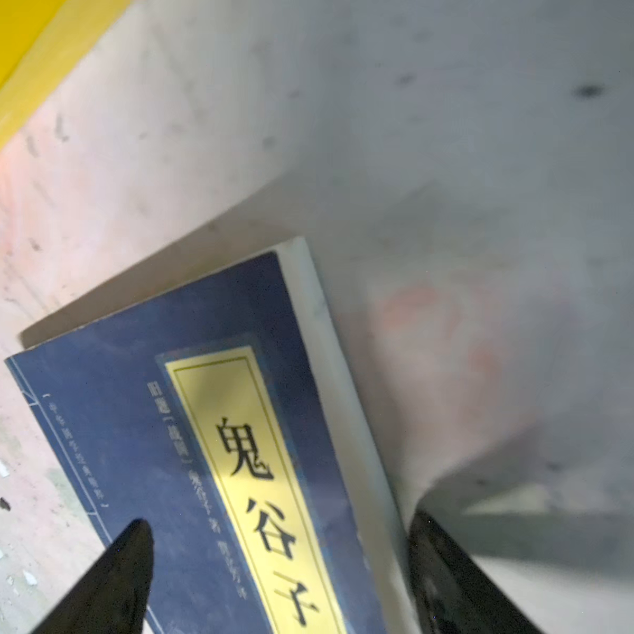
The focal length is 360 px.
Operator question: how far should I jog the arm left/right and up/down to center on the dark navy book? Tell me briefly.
2.2 cm left and 3.1 cm up in the gripper frame.

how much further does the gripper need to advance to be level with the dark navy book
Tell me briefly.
1.2 cm from the fingertips.

